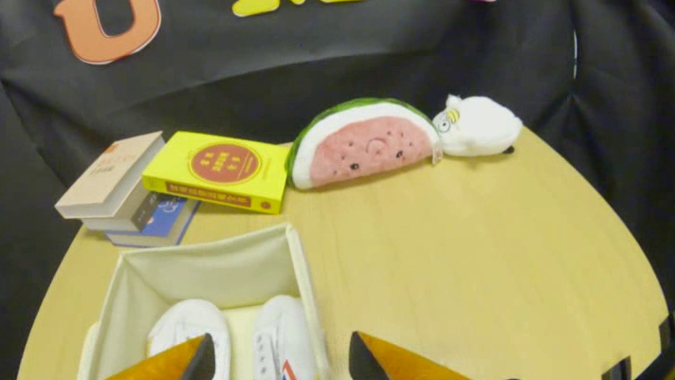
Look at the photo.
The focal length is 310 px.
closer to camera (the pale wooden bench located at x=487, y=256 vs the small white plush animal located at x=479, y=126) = The pale wooden bench.
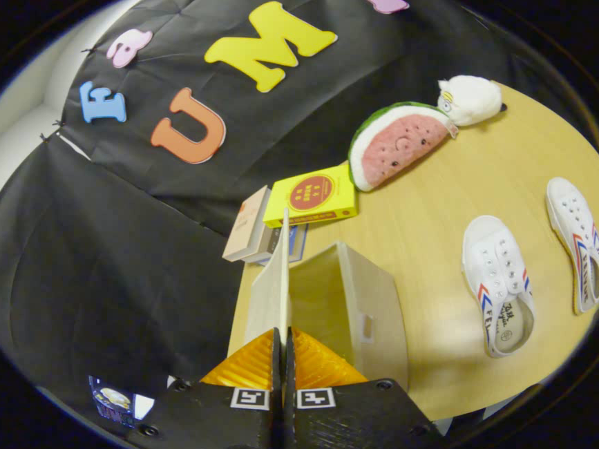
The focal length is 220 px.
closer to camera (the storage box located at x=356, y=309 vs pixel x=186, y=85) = The storage box located at x=356, y=309.
